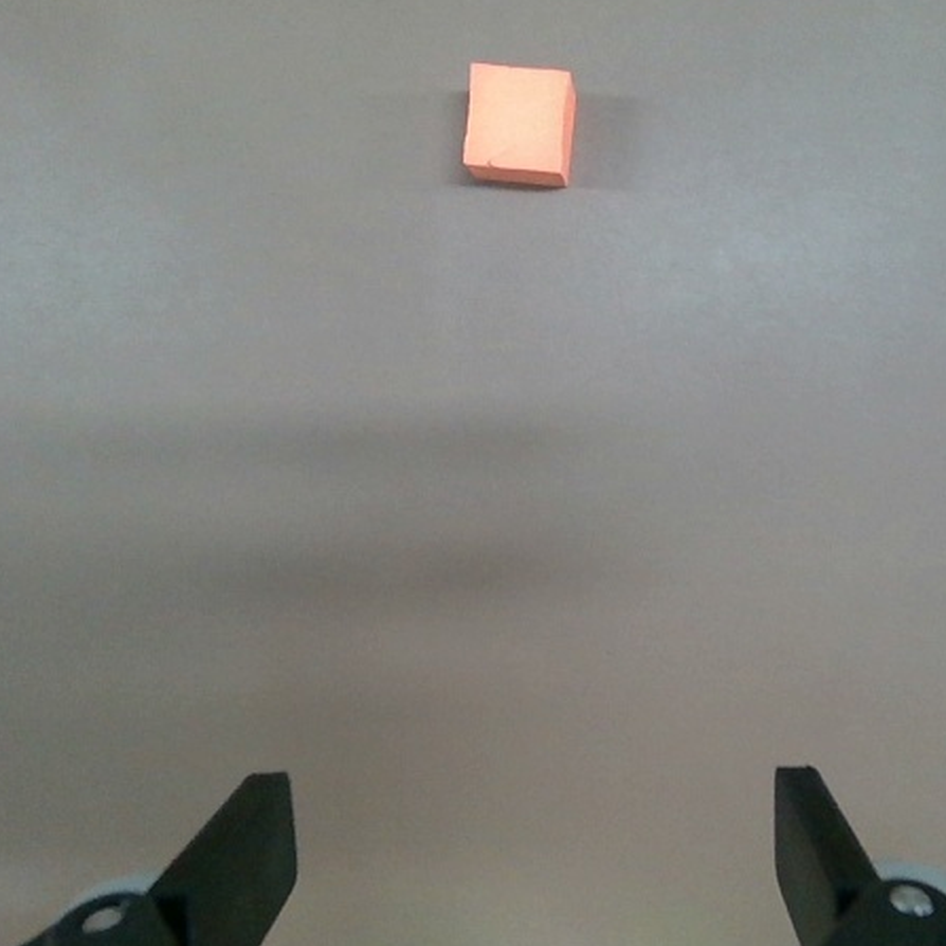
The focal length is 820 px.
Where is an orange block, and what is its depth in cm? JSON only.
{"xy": [521, 119], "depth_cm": 52.3}
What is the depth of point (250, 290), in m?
0.583
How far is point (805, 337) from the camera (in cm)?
57.6
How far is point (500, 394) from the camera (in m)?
0.590
